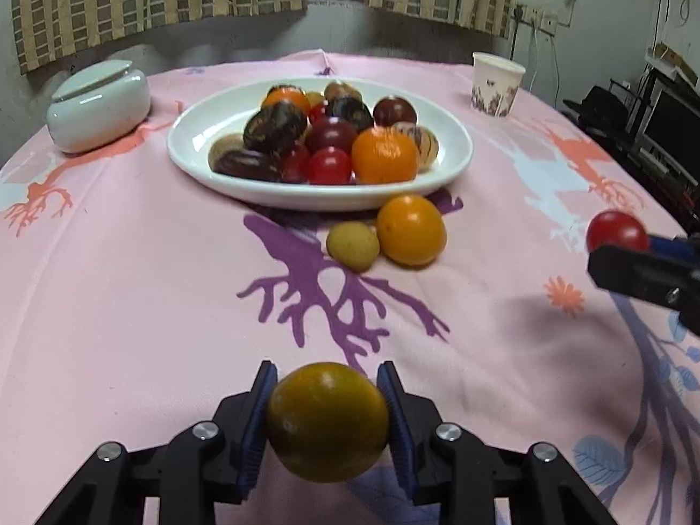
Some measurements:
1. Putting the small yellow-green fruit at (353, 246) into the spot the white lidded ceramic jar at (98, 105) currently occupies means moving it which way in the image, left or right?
left
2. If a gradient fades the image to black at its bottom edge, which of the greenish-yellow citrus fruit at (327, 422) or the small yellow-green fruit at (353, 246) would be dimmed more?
the greenish-yellow citrus fruit
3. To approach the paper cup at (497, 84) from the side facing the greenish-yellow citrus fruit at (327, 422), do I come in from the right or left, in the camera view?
left
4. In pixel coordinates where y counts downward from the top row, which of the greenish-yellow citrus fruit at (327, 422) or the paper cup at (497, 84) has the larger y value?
the greenish-yellow citrus fruit
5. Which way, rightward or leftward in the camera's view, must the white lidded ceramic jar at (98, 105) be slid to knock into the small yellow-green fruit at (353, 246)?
rightward
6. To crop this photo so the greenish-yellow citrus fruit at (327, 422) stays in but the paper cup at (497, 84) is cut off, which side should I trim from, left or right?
right
